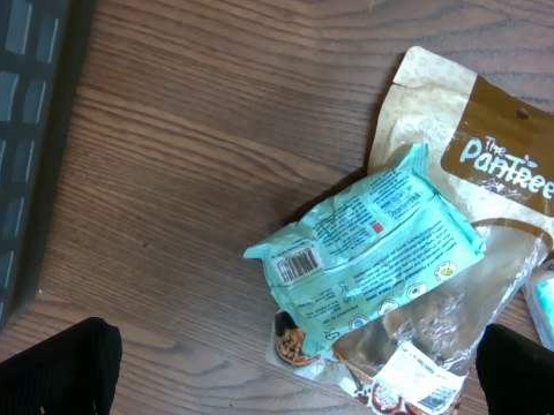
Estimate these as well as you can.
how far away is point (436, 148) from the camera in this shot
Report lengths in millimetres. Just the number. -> 212
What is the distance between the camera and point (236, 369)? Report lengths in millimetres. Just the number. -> 287
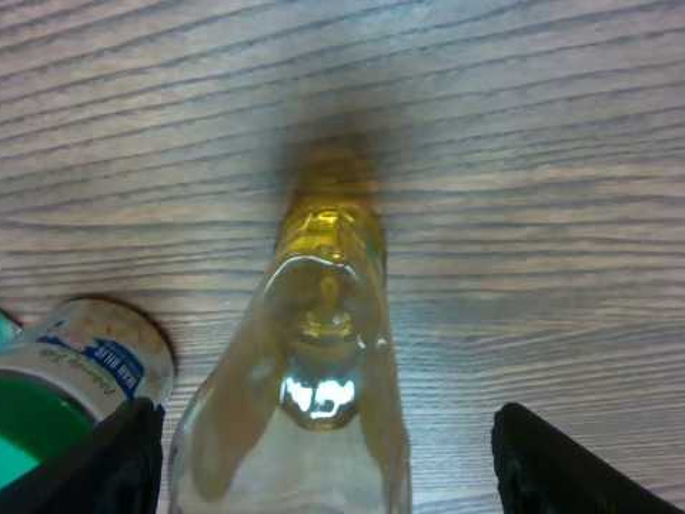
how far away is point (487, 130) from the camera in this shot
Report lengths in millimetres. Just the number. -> 177
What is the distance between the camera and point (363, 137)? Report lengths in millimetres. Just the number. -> 179
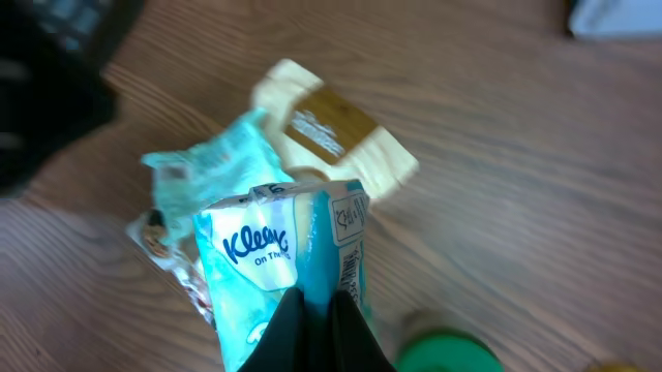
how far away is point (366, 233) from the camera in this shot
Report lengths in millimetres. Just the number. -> 286
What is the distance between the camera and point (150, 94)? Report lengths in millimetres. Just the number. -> 366
